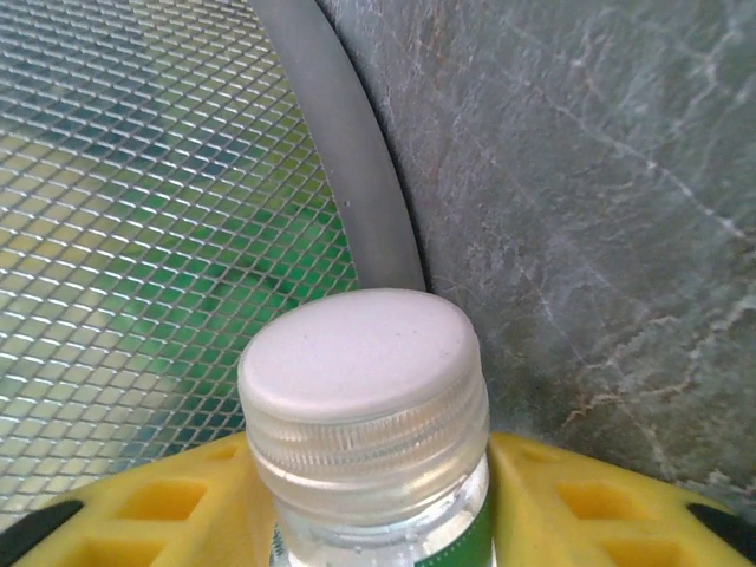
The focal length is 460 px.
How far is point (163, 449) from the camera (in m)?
0.090
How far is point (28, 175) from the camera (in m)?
0.083
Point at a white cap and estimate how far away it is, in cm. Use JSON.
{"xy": [363, 395], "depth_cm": 6.6}
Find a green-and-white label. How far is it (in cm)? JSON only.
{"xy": [470, 548], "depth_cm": 7.7}
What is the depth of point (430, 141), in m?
0.095
